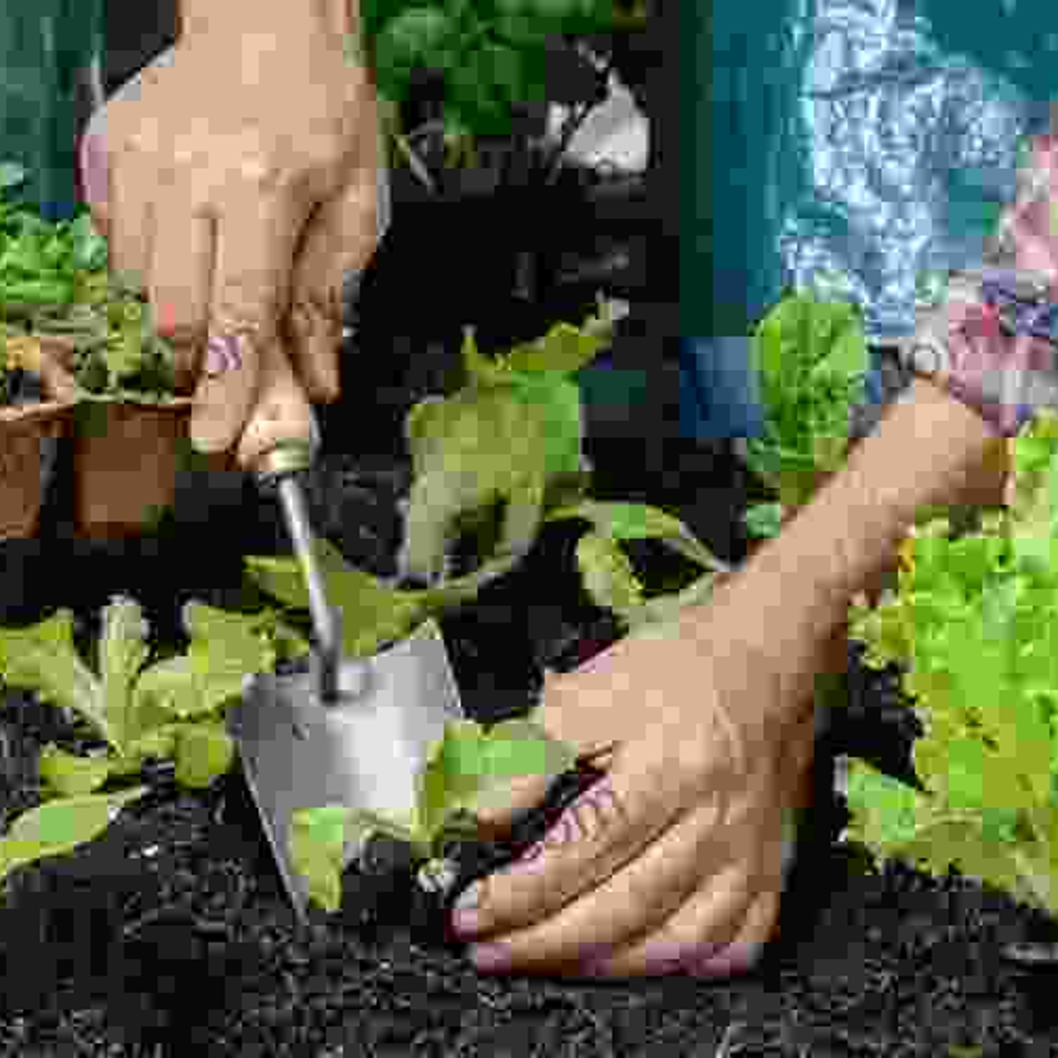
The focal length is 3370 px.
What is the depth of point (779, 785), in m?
1.190
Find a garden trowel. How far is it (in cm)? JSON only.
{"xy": [356, 701], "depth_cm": 124.9}
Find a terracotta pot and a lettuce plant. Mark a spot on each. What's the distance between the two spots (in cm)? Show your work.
Terracotta pot: at (127, 465), depth: about 136.4 cm
Lettuce plant: at (507, 482), depth: about 137.6 cm
Difference across the image: about 15.4 cm
Depth difference = 137.6 - 136.4 = 1.2 cm
Total distance = sqrt(difference across the image^2 + depth difference^2) = sqrt(15.4^2 + 1.2^2) = 15.4 cm
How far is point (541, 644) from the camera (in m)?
1.373
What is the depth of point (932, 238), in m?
1.586
